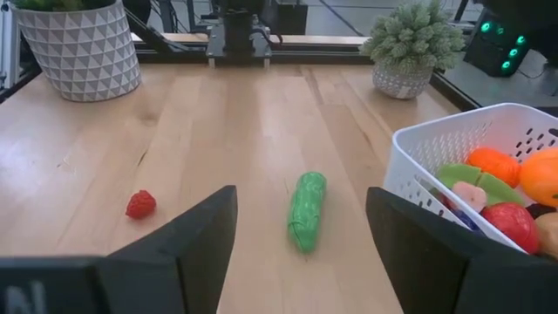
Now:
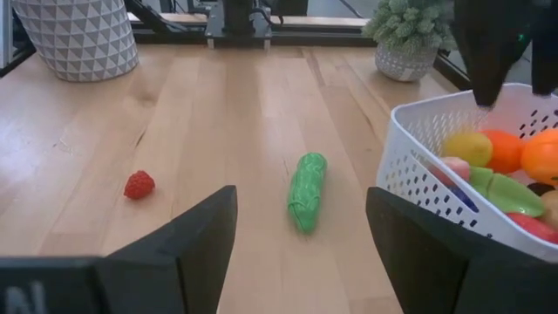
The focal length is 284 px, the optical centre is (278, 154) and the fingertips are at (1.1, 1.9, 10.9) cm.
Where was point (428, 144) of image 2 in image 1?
[428, 165]
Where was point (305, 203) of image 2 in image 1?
[304, 222]
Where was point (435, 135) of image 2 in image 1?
[435, 156]
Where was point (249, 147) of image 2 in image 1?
[249, 166]
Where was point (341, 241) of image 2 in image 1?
[341, 260]
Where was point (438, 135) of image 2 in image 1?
[438, 156]
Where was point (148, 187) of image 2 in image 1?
[150, 207]
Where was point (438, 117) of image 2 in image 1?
[438, 138]
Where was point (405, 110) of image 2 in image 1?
[407, 133]
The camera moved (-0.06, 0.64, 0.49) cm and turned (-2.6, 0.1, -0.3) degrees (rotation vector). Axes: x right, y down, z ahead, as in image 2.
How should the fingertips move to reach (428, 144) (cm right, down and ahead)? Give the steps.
Match in image 1: (428, 165)
Lens distortion: small
Without the rotation = (428, 165) rotated by (2.6, -0.1, 0.3) degrees = (427, 153)
Shift in y = 153 - 144 = 9 px, too small to triangulate
Estimated depth ~ 28.9 cm
Right of the camera ~ 15.5 cm
Down from the camera ~ -1.0 cm
Offset = (right, down, depth) - fingertips = (15.5, -1.0, 28.9) - (1.1, 1.9, 10.9) = (14.4, -2.9, 18.0) cm
Between the fingers? no
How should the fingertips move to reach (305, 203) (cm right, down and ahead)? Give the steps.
Match in image 1: (304, 222)
Lens distortion: small
Without the rotation = (304, 222) rotated by (2.6, -0.1, 0.3) degrees = (303, 209)
Shift in y = 209 - 203 = 6 px, too small to triangulate
Estimated depth ~ 24.6 cm
Right of the camera = (x - centre x) * depth / focal length = (305 - 278) * 24.6 / 284 = 2.3 cm
Down from the camera = (y - centre y) * depth / focal length = (203 - 154) * 24.6 / 284 = 4.2 cm
Offset = (right, down, depth) - fingertips = (2.3, 4.2, 24.6) - (1.1, 1.9, 10.9) = (1.2, 2.3, 13.7) cm
Between the fingers? no
